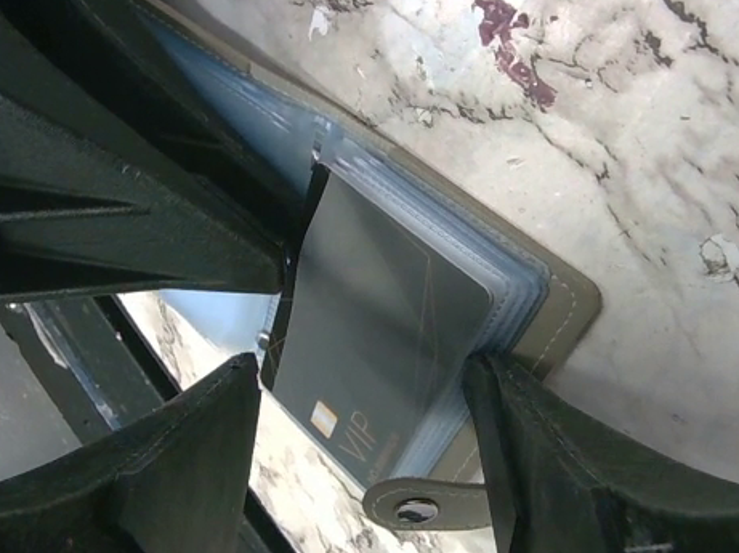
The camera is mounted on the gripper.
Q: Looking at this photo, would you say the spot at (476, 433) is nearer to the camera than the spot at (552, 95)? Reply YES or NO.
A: NO.
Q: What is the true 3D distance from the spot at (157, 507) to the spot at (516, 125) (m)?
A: About 0.094 meters.
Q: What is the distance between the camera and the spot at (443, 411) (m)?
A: About 0.154 meters.
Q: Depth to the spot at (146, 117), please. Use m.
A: About 0.156 meters.
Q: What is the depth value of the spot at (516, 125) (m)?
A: About 0.126 meters.
